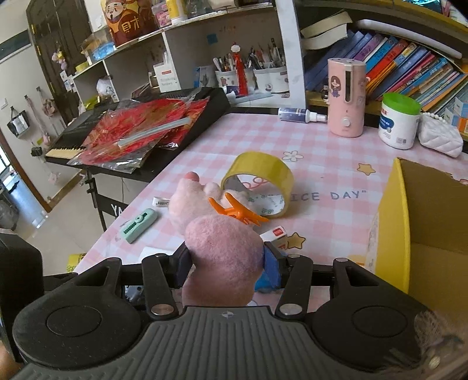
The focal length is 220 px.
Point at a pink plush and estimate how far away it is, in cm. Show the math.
Position in the image: (226, 250)
Endpoints: (192, 259), (262, 262)
Span in pixels = sqrt((262 - 192)**2 + (262 - 259)**2) = 70 px
Actual span ~ 4.0 cm
Depth = focal length * actual span / span in pixels = 220 * 4.0 / 70 = 12.6 cm
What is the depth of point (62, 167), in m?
1.938
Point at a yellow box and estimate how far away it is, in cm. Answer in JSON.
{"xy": [405, 262], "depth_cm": 9.8}
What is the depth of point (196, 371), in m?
0.035
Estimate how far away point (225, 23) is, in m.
0.682
